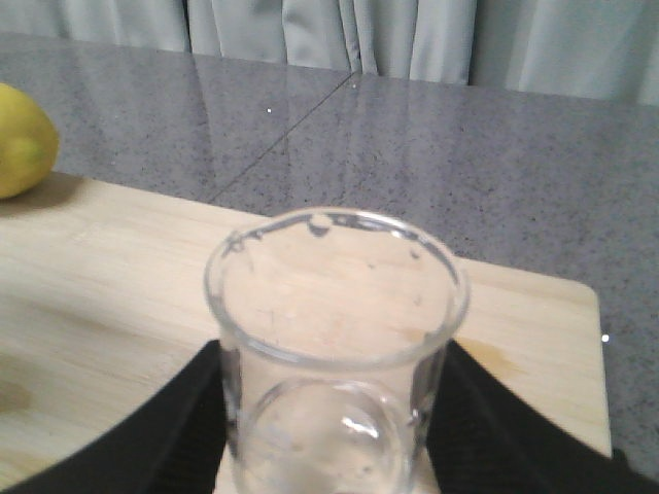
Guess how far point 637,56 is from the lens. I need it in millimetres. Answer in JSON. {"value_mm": 454}
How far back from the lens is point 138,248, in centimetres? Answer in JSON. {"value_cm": 24.6}
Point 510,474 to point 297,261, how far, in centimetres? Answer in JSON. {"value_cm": 6.7}
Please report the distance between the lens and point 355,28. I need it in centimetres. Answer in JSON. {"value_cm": 51.2}
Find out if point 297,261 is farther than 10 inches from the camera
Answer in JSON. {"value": false}
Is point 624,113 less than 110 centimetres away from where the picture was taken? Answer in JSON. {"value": true}
